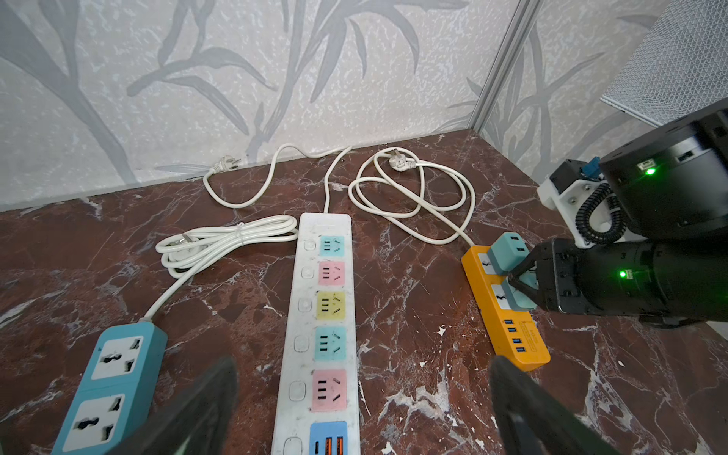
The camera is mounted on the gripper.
From where this photo was taken, how far away is the orange strip at (508, 315)? Answer: 33.0 cm
Along the viewing direction, how far away is point (518, 95)? Answer: 62.9 cm
Tell me which of point (636, 128) and the white power strip at (327, 315) is more distant from the lens. Answer: point (636, 128)
